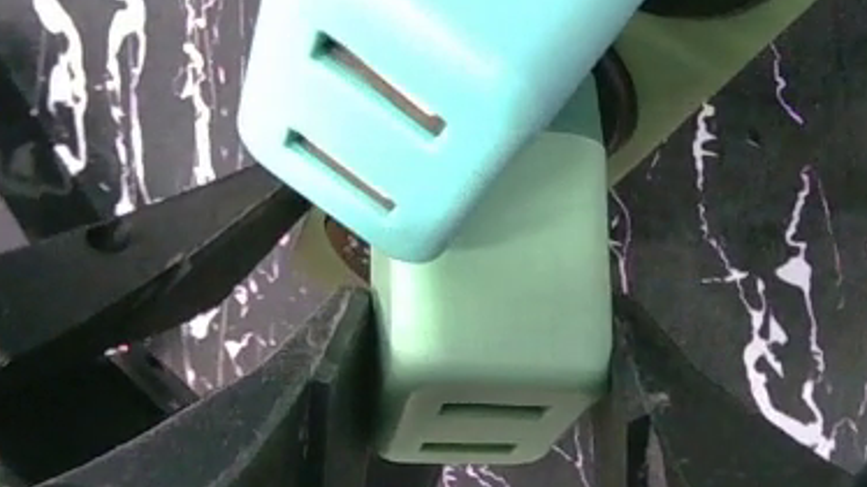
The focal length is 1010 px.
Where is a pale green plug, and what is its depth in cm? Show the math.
Pixel: (497, 302)
Edge pixels: (371, 281), (607, 271)
Size in the image = sqrt((607 - 371)^2 + (281 - 271)^2) = 236 px
Physical size ≈ 2.9 cm
Depth = focal length * physical size / size in the image = 1010 * 2.9 / 236 = 12.4 cm
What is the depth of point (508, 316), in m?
0.12
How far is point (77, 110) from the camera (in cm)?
37.6
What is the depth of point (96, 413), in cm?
19.4
